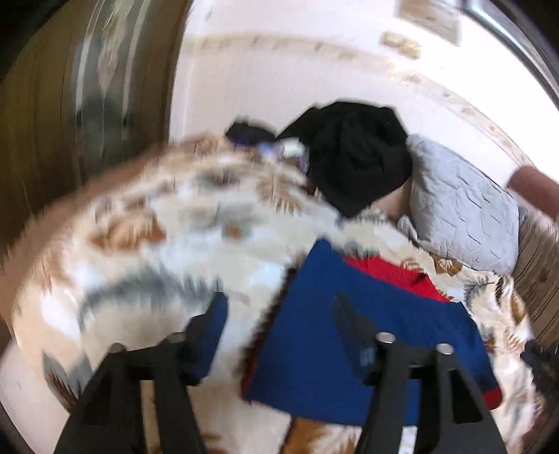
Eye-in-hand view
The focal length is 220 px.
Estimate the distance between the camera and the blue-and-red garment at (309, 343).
20.3 centimetres
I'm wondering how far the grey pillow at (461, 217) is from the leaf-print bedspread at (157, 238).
71.9 centimetres
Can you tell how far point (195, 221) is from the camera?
35.8 centimetres
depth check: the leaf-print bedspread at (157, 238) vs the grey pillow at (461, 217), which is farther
the grey pillow
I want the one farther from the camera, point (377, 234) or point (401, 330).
point (377, 234)
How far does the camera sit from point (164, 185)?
43.9 centimetres
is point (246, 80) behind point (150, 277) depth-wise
yes
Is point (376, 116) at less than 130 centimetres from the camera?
yes
